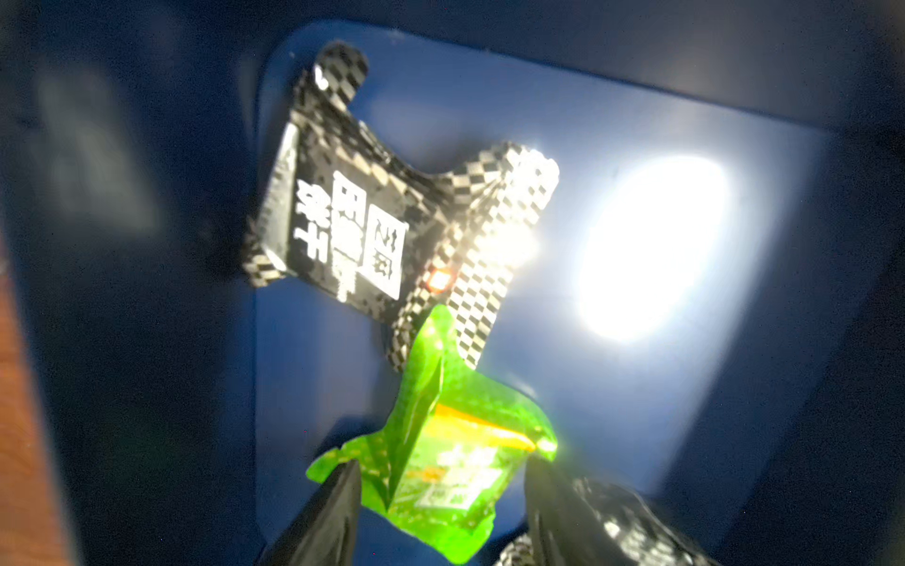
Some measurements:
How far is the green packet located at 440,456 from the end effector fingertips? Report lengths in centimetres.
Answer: 0.8 centimetres
